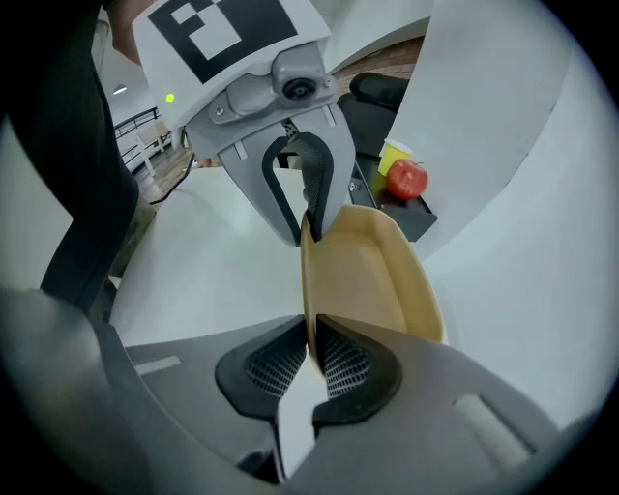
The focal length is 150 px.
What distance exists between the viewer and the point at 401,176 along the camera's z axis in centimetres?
22.2

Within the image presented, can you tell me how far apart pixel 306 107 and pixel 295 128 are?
15 millimetres

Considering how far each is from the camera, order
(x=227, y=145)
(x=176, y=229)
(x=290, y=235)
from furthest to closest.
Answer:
(x=176, y=229)
(x=290, y=235)
(x=227, y=145)

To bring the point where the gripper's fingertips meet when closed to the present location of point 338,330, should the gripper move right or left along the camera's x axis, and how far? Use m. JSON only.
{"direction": "right", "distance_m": 0.024}

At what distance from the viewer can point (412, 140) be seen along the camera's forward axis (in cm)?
29.5

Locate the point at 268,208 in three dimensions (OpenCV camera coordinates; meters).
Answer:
(-0.032, -0.026, 0.105)

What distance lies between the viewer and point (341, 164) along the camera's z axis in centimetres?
10.0

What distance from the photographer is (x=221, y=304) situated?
0.595 ft

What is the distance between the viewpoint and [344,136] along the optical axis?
8.9cm

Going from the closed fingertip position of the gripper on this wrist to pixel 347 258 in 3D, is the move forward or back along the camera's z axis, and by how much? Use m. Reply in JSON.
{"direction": "forward", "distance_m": 0.061}

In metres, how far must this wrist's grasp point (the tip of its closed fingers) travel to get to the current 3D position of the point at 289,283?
0.113

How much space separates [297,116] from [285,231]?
0.280 ft

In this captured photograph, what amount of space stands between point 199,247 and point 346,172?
0.847ft

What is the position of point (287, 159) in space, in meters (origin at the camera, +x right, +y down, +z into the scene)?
(-0.142, -0.516, 0.811)

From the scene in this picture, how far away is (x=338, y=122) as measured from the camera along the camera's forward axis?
82 millimetres

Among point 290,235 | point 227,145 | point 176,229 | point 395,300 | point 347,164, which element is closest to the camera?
point 227,145

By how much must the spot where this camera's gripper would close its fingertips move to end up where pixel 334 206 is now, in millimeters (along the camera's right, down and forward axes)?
(26, -84, 13)

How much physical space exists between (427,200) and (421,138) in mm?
169

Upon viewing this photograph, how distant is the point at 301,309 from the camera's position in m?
0.196

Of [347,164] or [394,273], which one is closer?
[347,164]

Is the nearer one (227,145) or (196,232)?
(227,145)

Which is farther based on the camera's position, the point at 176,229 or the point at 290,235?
the point at 176,229

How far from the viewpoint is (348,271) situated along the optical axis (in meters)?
0.159

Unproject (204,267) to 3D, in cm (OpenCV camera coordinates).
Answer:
(-17.2, 3.8, 20.4)

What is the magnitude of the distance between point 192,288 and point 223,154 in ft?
0.678

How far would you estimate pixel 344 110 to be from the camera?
65.9 centimetres
